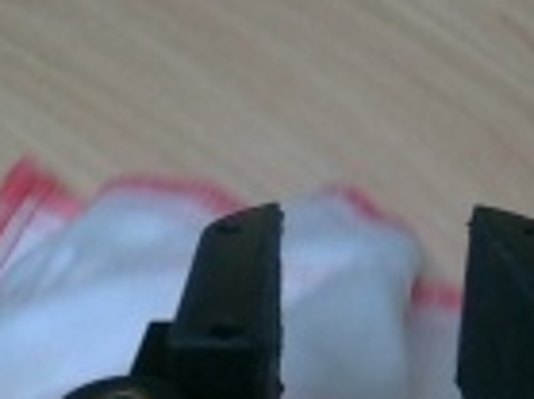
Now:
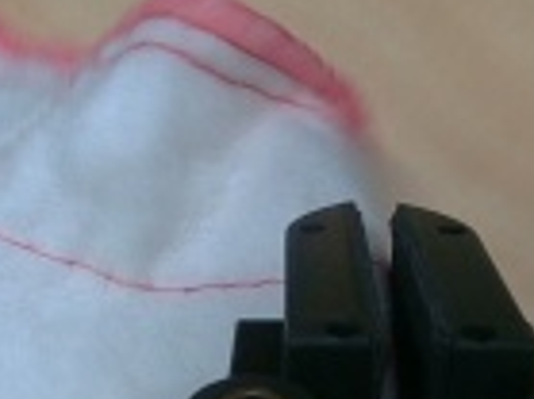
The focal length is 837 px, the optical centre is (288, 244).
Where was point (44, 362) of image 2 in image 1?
hidden
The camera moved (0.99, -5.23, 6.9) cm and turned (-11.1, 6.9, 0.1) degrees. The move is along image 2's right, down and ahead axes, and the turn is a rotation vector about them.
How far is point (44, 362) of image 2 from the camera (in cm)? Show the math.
Same point in image 1: hidden, so can't triangulate
Estimated depth ~ 11.8 cm
